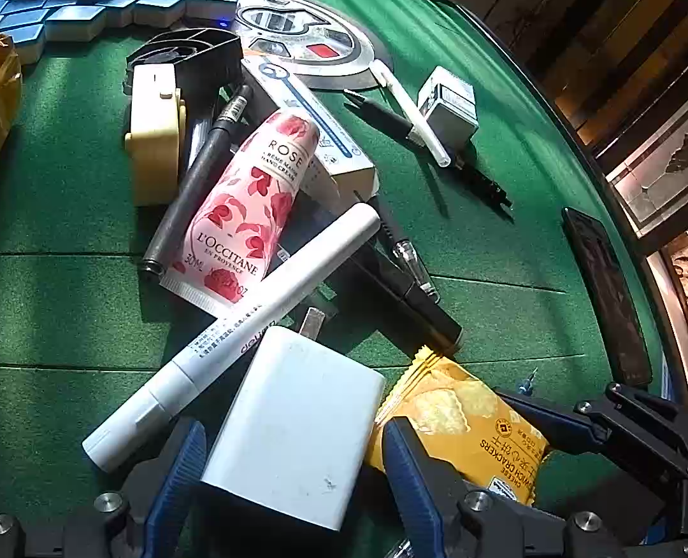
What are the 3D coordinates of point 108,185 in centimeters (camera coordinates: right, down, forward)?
(-9.1, -4.0, 13.2)

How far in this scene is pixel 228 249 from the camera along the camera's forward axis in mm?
113

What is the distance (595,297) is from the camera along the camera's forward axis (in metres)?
0.203

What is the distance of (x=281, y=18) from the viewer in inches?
9.59

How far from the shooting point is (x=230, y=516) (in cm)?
9.3

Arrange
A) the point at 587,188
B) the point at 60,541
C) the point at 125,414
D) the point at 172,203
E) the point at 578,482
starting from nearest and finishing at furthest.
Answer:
the point at 60,541 < the point at 125,414 < the point at 172,203 < the point at 578,482 < the point at 587,188

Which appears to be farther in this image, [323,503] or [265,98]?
[265,98]

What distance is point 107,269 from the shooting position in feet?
0.382

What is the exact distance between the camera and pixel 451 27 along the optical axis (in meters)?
0.361

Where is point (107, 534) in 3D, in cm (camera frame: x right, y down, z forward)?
(-4.5, 4.9, 5.4)

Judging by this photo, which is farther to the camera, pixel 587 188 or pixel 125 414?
pixel 587 188

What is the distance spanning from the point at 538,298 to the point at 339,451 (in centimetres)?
13.5

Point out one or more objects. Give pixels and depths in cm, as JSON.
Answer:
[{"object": "green felt table", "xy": [57, 300], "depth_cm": 10.5}, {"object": "white charger block", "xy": [296, 424], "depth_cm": 9.6}, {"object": "rose hand cream tube", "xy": [248, 205], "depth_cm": 11.7}, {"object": "white box", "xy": [341, 147], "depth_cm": 14.3}, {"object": "white marker", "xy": [236, 338], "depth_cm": 10.4}]

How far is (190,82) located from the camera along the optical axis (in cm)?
14.0

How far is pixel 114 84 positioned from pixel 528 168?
257 millimetres

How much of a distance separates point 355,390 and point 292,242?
2.44 inches

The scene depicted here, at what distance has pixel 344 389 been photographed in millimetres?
105

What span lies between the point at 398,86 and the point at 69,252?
204 millimetres
